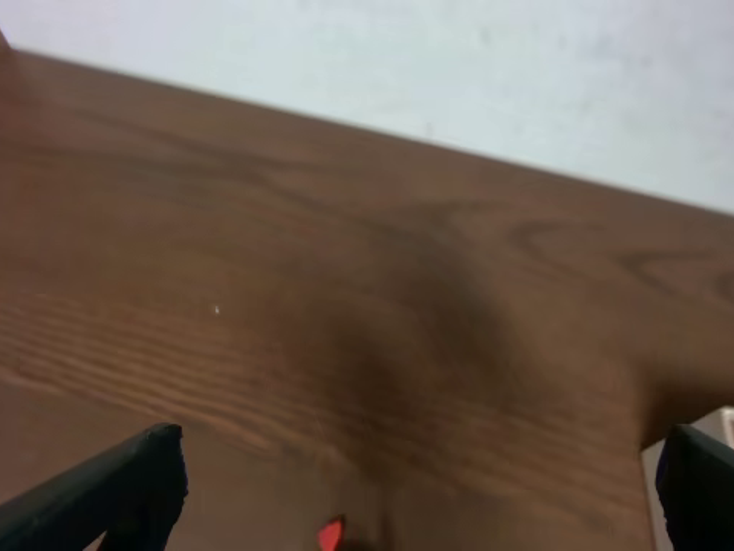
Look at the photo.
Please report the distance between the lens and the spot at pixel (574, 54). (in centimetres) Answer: Estimated at 42.1 cm.
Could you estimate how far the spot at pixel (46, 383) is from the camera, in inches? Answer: Looks like 15.0 in.
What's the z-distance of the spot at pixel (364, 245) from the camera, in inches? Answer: The camera is 18.2 in from the spot at pixel (364, 245).
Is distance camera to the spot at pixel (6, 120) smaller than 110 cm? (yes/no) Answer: yes
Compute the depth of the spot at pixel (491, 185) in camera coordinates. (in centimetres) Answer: About 51.3 cm.
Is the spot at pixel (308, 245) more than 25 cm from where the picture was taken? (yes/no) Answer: yes
